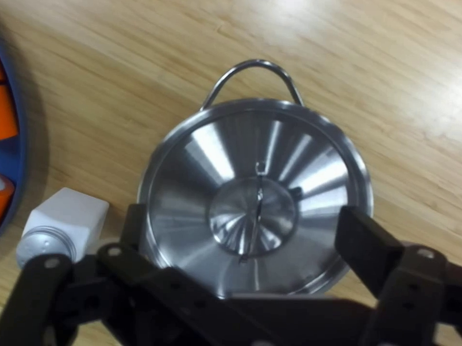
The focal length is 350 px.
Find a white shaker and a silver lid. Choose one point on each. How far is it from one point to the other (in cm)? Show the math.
White shaker: at (64, 225), depth: about 19.2 cm
Silver lid: at (44, 240), depth: about 18.4 cm
Offset in the image plane: about 1.0 cm
Depth offset = 19.2 - 18.4 = 0.8 cm
Total distance = sqrt(offset in the image plane^2 + depth offset^2) = sqrt(1.0^2 + 0.8^2) = 1.3 cm
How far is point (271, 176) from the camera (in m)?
0.177
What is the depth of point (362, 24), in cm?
20.5
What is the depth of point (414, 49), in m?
0.207
